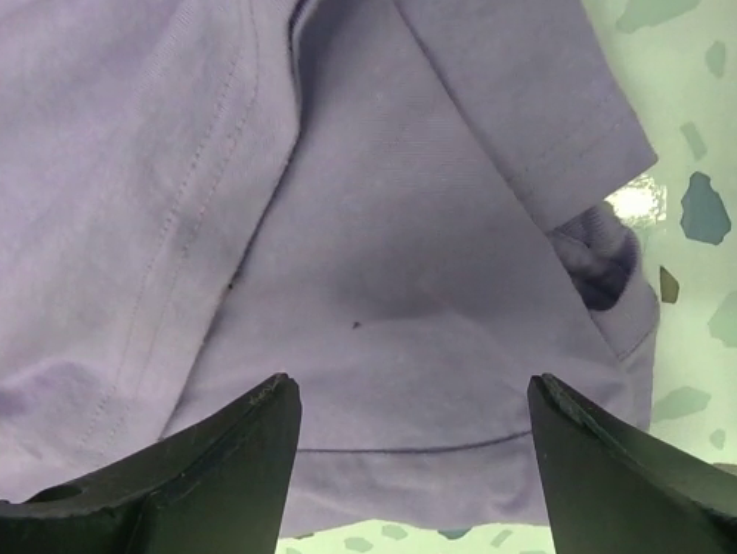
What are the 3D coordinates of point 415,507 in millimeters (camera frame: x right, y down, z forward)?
(16, 78, 190)

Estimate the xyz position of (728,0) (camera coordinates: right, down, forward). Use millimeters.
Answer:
(86, -66, 135)

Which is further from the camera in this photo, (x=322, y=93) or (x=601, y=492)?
(x=322, y=93)

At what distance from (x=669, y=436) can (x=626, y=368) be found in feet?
0.12

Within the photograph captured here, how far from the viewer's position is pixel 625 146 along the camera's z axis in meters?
0.15

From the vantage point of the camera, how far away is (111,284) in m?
0.18

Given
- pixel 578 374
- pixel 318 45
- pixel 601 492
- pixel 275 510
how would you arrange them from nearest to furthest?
1. pixel 601 492
2. pixel 275 510
3. pixel 318 45
4. pixel 578 374

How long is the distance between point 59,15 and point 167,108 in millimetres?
35

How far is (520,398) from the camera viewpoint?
0.18 metres

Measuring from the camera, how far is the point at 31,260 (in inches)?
6.93

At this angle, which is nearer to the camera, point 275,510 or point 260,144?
point 275,510

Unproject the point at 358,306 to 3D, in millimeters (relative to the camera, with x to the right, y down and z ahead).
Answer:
(-3, 9, 176)

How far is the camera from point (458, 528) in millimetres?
192

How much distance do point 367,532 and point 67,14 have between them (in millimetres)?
190

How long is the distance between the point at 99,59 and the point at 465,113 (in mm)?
96

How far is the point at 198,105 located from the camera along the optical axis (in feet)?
0.51

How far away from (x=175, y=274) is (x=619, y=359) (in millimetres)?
133

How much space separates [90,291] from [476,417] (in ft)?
0.40

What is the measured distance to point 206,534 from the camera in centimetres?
8.6

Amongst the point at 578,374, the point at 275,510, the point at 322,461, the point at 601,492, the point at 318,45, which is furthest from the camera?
the point at 322,461

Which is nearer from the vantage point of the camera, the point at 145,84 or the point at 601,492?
the point at 601,492

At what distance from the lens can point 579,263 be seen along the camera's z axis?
0.532 ft

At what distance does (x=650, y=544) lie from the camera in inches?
2.75
